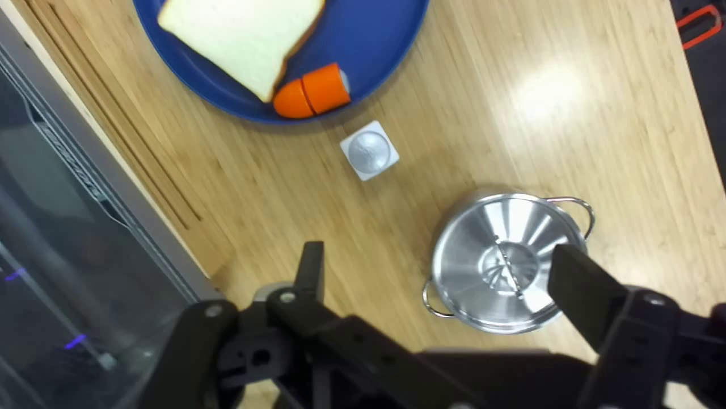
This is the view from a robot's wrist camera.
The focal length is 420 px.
Compared with the surface at column 410, row 337, is the lid at column 465, row 267 farther from the camera? Reply YES or NO. Answer: NO.
am i right that the surface at column 209, row 185 is further from camera than the white shaker at column 368, row 151
Reply YES or NO. Answer: YES.
Guess how far the surface at column 223, row 59 is from the lens. (in meters) Just the number. Answer: 0.344
Find the distance between the surface at column 29, row 314 and the camera. (in meters) Just the number. Answer: 0.359
The surface at column 532, row 133: less than 0.19 metres from camera? Reply YES or NO. Answer: NO.
How much distance separates the camera from the surface at column 347, row 76, in meters? Just the number. Answer: 0.360
